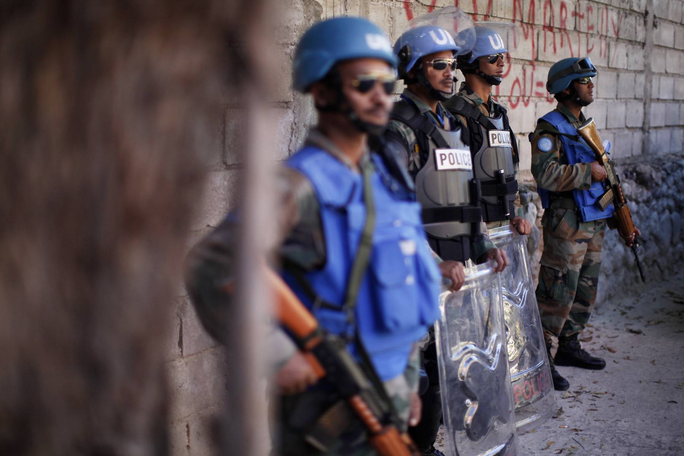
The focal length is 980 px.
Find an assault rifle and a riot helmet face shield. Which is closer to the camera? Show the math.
Assault rifle: at (611, 188), depth ≈ 476.2 cm
Riot helmet face shield: at (433, 48), depth ≈ 365.5 cm
Comparison: 365.5 < 476.2
Closer: riot helmet face shield
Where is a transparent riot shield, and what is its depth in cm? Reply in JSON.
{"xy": [524, 334], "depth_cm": 413.7}
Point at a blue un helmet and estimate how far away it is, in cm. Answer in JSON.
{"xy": [338, 48], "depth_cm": 260.4}
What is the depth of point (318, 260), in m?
2.56
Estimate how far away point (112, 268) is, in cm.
214.2
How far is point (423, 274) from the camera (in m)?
2.67
